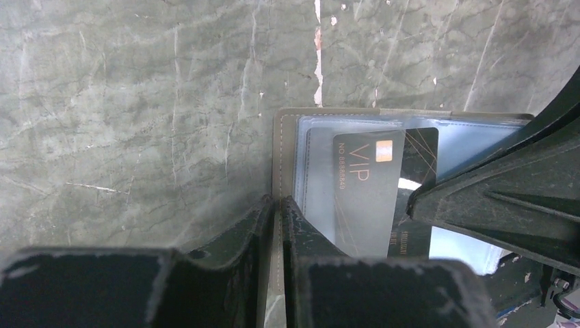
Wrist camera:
the black credit card @ (383, 184) less than 3 cm from the end effector fingertips
=> No.
